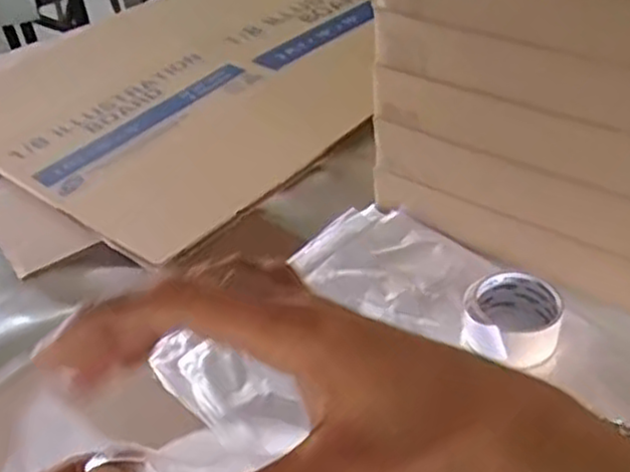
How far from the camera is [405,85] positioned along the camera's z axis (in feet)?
2.557

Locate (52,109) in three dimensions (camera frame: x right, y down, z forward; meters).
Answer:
(-0.400, -0.192, 1.149)

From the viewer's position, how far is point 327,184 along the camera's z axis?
0.938m

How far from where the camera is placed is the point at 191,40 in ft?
4.340

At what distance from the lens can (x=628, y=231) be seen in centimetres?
70.9

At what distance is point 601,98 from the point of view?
662 millimetres

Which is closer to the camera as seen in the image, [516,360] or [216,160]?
[516,360]

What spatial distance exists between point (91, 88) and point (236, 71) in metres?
0.233

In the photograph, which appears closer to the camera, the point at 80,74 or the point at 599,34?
the point at 599,34

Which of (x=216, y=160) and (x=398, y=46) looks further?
(x=216, y=160)

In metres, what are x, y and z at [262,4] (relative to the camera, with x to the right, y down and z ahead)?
(-0.098, -0.433, 1.415)

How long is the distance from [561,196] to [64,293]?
0.534 metres

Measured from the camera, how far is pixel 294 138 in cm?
101.1

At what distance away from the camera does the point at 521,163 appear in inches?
29.33

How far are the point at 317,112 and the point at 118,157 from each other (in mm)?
271

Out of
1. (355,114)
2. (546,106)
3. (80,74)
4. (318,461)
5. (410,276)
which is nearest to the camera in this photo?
(318,461)

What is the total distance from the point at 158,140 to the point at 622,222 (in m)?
0.595

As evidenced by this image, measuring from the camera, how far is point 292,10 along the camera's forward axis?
1375 mm

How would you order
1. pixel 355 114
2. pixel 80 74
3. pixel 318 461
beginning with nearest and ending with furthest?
pixel 318 461
pixel 355 114
pixel 80 74

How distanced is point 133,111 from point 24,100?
0.610ft

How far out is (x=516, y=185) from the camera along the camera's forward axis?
0.760 meters

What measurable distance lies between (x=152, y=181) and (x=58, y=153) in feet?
0.555

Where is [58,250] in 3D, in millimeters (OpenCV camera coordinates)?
(-300, 17, 882)
